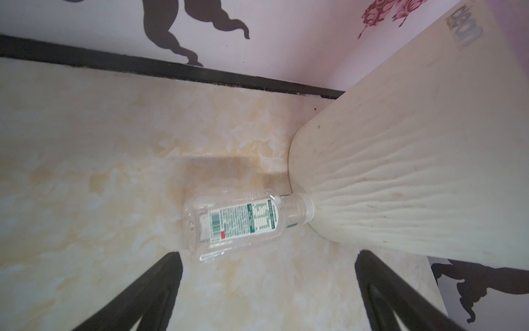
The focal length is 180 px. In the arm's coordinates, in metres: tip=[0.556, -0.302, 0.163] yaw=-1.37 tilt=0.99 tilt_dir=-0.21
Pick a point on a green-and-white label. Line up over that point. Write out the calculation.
Green-and-white label: at (245, 219)
Going straight down, the gripper lands at: (214, 255)
Offset right in the image ≈ 0.026 m
Offset up in the image ≈ 0.028 m
Image right, in the arm's axes = (cos(yaw), sin(yaw)) = (cos(-1.37), sin(-1.37)) = (0.199, -0.980)
Image up, in the arm's axes = (-sin(yaw), cos(yaw)) = (0.980, 0.199)
Move = offset right * image right + offset up * image up = 0.026 * (0.199, -0.980) + 0.028 * (0.980, 0.199) = (0.033, -0.020) m
Goal = tip + move = (0.556, -0.302) + (0.033, -0.020) = (0.589, -0.322) m
Distance to move = sqrt(0.033^2 + (-0.020)^2) = 0.039 m
Lined up to begin with (within 0.02 m)? 0.039 >= 0.02, so no
